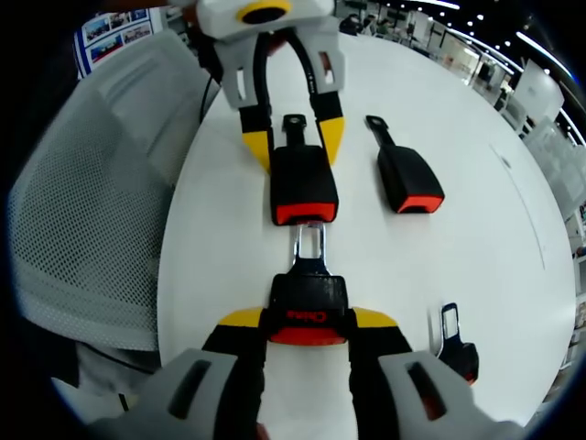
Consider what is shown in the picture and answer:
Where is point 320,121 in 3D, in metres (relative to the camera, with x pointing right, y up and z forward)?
(0.016, 0.081, 0.137)

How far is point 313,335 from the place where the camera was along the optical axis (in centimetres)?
10.0

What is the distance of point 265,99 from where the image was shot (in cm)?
12.6

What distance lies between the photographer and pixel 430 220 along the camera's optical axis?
0.16m

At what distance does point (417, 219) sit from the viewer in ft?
0.53

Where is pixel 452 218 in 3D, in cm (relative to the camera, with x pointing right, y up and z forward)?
(16.5, 0.6, 16.1)

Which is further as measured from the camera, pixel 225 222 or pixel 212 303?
pixel 225 222

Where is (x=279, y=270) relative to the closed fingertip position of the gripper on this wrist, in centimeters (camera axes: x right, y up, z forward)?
(-1.9, 2.7, 1.5)

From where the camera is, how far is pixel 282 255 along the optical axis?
0.479 feet

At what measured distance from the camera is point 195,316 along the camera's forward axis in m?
0.12

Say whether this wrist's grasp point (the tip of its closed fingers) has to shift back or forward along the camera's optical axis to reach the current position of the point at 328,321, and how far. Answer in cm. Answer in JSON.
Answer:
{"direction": "back", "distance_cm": 2.4}

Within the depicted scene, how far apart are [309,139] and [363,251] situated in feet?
0.45

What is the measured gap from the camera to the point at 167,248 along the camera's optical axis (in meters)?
0.15

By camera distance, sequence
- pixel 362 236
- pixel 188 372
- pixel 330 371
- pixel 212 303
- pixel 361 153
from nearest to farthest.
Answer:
pixel 188 372 → pixel 330 371 → pixel 212 303 → pixel 362 236 → pixel 361 153

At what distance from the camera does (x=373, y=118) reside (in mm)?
224

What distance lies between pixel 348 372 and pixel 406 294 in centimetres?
7.5

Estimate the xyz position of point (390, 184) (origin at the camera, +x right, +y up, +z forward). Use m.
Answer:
(0.083, 0.036, 0.160)

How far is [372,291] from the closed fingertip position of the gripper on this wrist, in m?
0.05

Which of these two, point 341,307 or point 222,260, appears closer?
point 341,307

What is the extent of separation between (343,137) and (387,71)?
41.4 cm

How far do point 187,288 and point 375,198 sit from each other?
18.2 cm

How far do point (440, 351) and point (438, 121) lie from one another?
0.36 metres

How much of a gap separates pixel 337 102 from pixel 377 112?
16.7 centimetres

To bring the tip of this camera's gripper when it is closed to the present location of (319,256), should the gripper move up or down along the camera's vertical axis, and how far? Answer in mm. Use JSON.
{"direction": "up", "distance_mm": 37}

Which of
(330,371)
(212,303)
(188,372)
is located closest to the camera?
(188,372)

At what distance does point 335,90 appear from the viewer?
0.12 metres

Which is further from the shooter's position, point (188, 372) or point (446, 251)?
point (446, 251)
